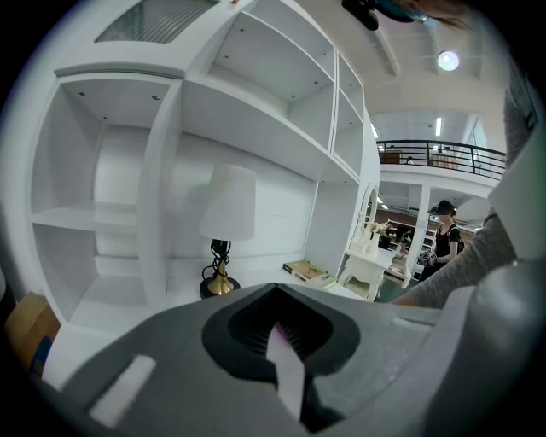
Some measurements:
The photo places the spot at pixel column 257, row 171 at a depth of 0.493 metres.
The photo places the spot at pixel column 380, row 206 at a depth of 4.924 metres.
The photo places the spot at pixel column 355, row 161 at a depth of 0.525 metres.
